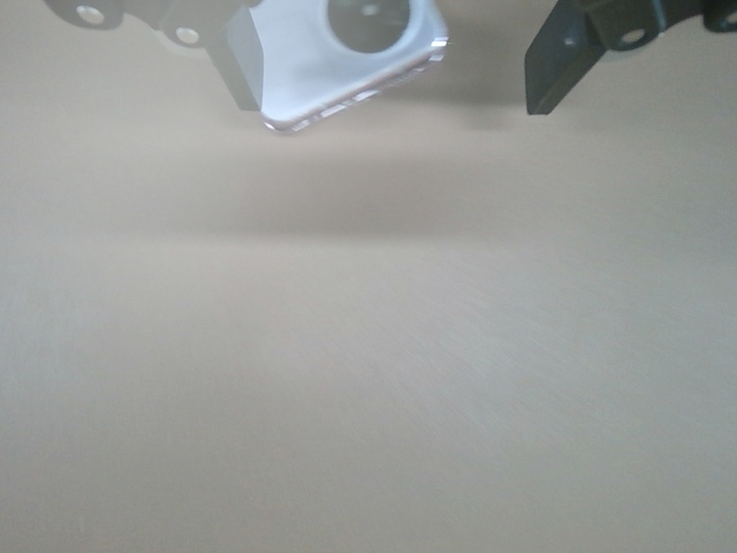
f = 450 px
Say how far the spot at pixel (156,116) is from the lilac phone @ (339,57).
About 7.9 cm

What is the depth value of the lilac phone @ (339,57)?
About 16.8 cm

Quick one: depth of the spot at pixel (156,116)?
About 18.1 cm

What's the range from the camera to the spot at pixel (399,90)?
About 18.1 cm

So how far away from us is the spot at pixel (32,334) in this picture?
About 17.8 cm

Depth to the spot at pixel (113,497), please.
About 17.5 cm

